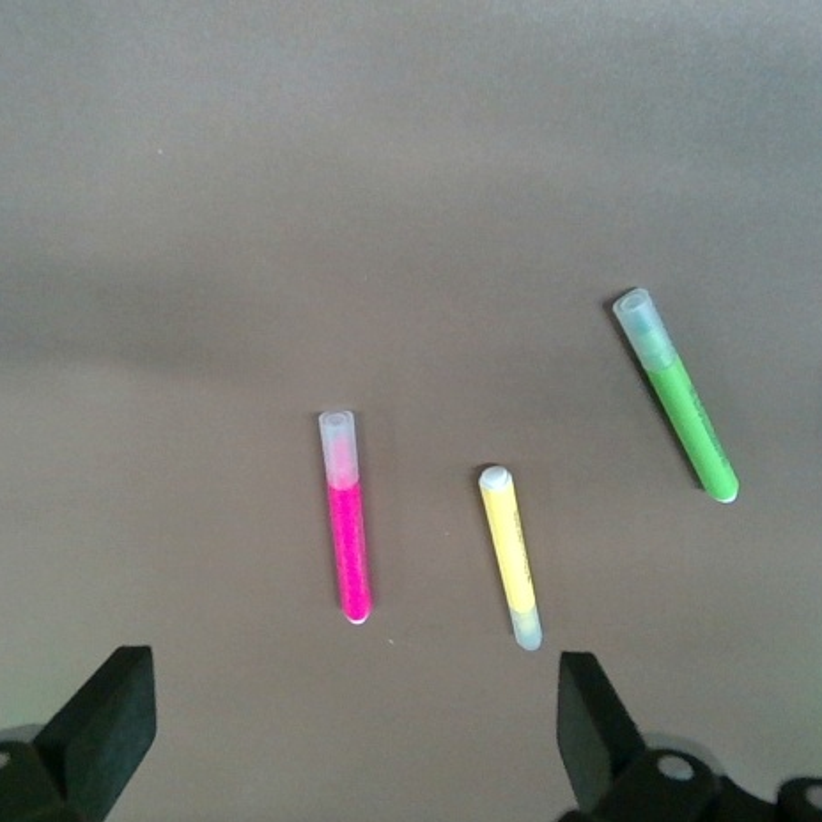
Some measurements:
Which direction, right or left, in the image should the pink marker at pixel (335, 424) be carried to place it onto the green marker at pixel (635, 310)?
A) right
B) left
A

A list of the two items meant to run from right to left was accidentally written left to right. Which item heads that mistaken list, the pink marker at pixel (335, 424) or the green marker at pixel (635, 310)?
A) the pink marker
B) the green marker
A

